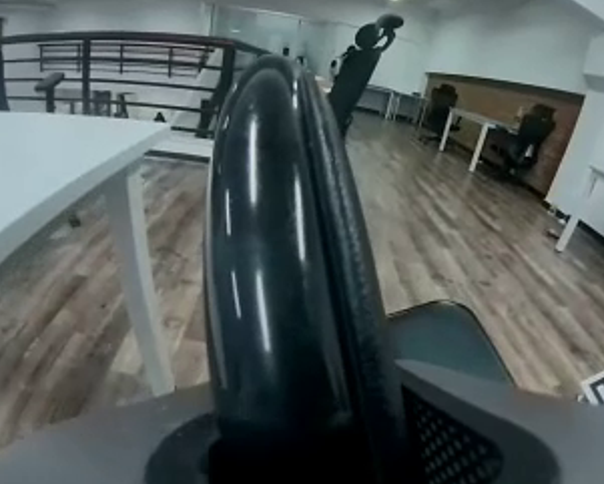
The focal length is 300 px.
Q1. Give me the depth of the point at 109,294.
[A] 2.29m [B] 1.13m [C] 9.34m [D] 4.62m
A1. B

Q2. Say how far the point at 109,294 is from the point at 582,123.
[A] 0.41m [B] 4.36m [C] 1.99m [D] 0.91m
A2. B

Q3. Relative to the point at 386,209, how far back does the point at 550,189 sit?
[A] 1.04m [B] 0.71m
A3. B

Q4. Would you say the point at 492,171 or the point at 532,171 is farther from the camera?
[A] the point at 532,171 [B] the point at 492,171
A4. B

Q5. I need the actual distance from the point at 492,171 to the point at 594,51, not the on-screen one.
[A] 2.10m [B] 3.66m
A5. A

Q6. Is the point at 582,123 farther from the camera than the point at 594,51, or is it the other way around?
[A] the point at 582,123 [B] the point at 594,51
A6. A

